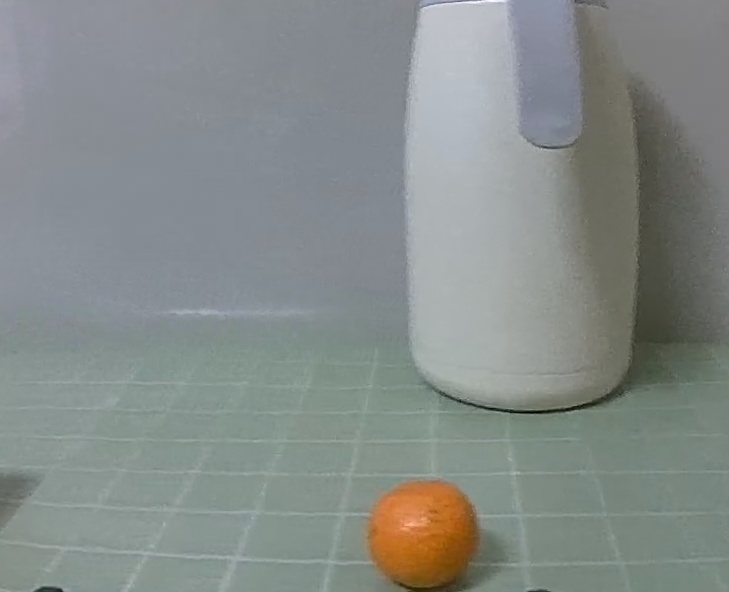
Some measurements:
camera range to the spot at pixel <716, 490> (m)	0.30
nearer the camera, the spot at pixel <655, 67> or the spot at pixel <100, 587>	spot at pixel <100, 587>
straight-line distance the spot at pixel <77, 59> to the spot at pixel <100, 587> (m)	0.38
the spot at pixel <37, 474> depth estimate (m)	0.34
direct distance the spot at pixel <716, 490>–the spot at pixel <37, 474> (m)	0.32
the spot at pixel <621, 357> observed depth (m)	0.39
farther one between the spot at pixel <583, 588> and the spot at pixel <77, 59>	spot at pixel <77, 59>
